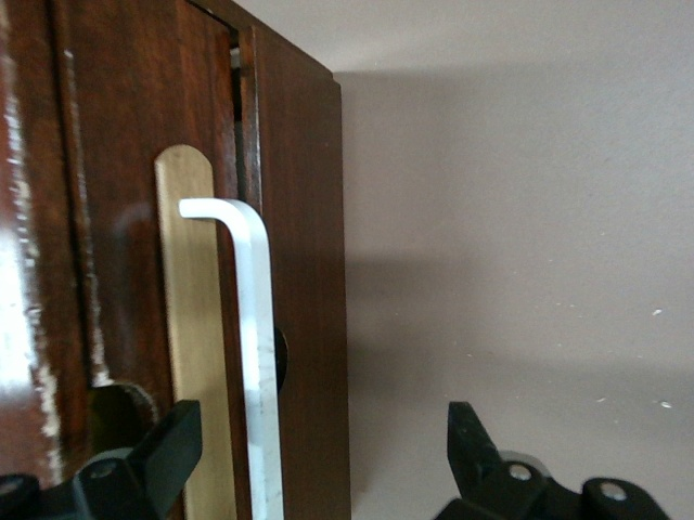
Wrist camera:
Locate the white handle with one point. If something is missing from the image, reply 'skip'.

column 251, row 356

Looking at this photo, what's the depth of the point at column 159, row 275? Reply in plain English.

The point at column 159, row 275 is at a depth of 15.0 cm.

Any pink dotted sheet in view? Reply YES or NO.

NO

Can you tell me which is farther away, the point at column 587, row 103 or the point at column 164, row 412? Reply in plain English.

Between the point at column 587, row 103 and the point at column 164, row 412, the object deeper in the scene is the point at column 587, row 103.

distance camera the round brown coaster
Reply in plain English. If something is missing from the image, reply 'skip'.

skip

